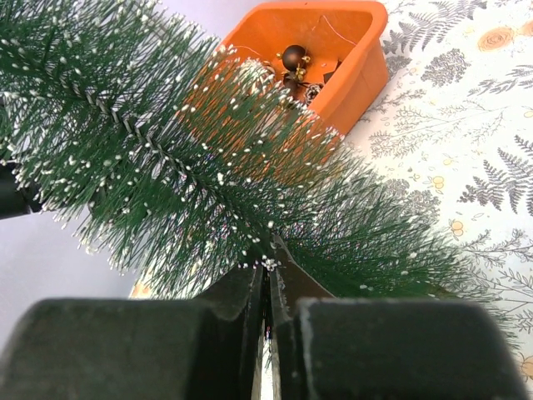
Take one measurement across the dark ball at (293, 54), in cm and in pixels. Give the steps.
Actual size ≈ 4.5 cm
Edges: (293, 45), (293, 70)
Size in the image = 70 − 45 = 25 px
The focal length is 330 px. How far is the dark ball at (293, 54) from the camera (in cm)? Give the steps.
Distance = focal length × actual size / size in the image = 330 × 4.5 / 25 = 59.4 cm
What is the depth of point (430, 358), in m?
0.030
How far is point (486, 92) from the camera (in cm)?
37.7
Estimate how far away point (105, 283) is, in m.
0.712
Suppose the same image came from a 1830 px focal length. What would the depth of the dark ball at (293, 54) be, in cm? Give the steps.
Distance = focal length × actual size / size in the image = 1830 × 4.5 / 25 = 329.4 cm
